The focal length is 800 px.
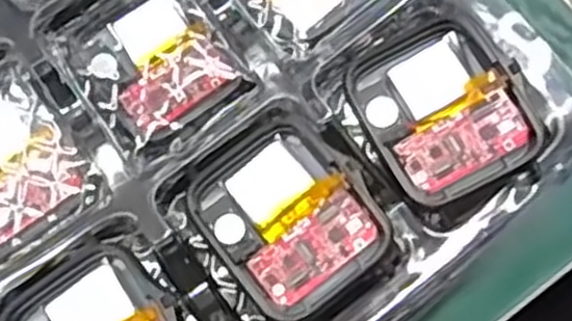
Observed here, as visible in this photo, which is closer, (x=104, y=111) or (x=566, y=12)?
(x=104, y=111)

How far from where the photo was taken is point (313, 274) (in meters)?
0.19

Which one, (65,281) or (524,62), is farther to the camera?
(524,62)

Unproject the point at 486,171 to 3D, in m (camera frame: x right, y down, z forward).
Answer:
(0.048, 0.002, 0.197)

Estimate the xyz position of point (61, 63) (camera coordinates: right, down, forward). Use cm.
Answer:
(-6.0, -2.6, 20.8)

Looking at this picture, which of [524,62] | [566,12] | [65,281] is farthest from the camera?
[566,12]

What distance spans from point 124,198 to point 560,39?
0.18 metres

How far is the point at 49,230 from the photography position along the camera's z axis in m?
0.20

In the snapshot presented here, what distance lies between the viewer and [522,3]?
0.31 meters

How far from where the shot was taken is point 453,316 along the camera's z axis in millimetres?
294

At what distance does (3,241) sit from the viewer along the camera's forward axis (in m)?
0.20

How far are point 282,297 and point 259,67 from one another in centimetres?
6.4

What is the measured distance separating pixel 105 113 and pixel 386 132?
0.240 ft

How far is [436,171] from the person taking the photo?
0.650ft

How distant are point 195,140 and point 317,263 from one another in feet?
0.15

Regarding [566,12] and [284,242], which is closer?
[284,242]

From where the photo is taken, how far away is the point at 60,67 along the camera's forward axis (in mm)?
208

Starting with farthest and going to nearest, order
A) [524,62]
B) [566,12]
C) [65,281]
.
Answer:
[566,12] > [524,62] > [65,281]

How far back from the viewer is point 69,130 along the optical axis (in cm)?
20.7

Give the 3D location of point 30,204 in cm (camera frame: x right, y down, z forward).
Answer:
(-6.5, 1.1, 20.0)

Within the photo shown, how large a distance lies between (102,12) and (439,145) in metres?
0.10

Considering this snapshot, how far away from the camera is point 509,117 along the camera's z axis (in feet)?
0.65

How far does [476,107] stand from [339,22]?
45mm
